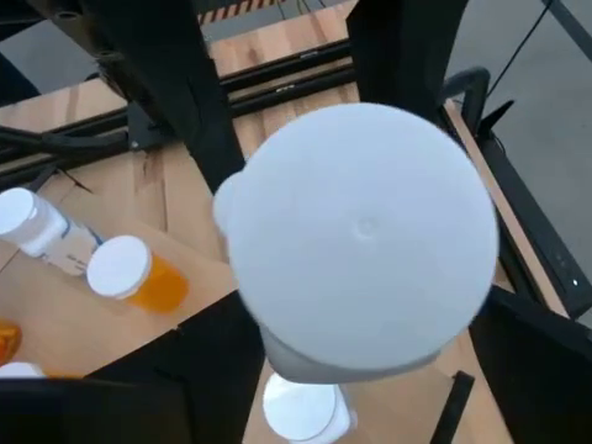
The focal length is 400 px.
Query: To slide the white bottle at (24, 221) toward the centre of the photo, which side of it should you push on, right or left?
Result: Left
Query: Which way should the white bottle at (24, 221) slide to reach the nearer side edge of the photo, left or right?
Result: Left
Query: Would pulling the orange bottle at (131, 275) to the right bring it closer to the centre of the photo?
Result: Yes
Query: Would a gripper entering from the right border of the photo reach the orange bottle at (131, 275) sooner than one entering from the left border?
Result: No
